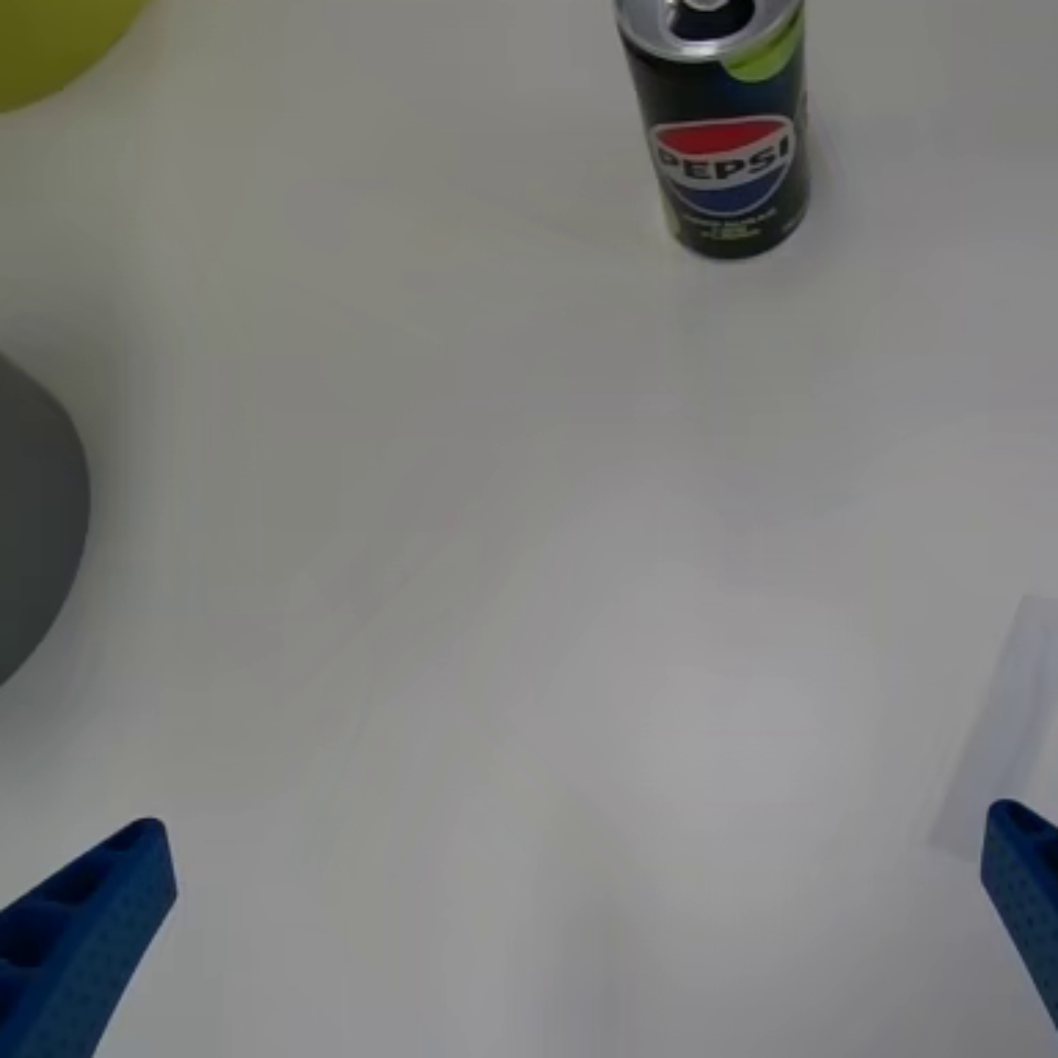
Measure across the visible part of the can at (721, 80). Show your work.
True span ≈ 4.8 cm
Opposite edges: (635, 84), (803, 78)
Span in the image = √((803 − 635)² + (84 − 78)²) = 168 px
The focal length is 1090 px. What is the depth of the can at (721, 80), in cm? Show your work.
Distance = focal length × true span ÷ span in the image = 1090 × 4.8 ÷ 168 = 31.1 cm
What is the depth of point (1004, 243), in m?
0.36
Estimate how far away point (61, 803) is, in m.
0.37
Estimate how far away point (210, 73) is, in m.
0.46
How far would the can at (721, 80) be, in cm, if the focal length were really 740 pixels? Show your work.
Distance = focal length × true span ÷ span in the image = 740 × 4.8 ÷ 168 = 21.1 cm
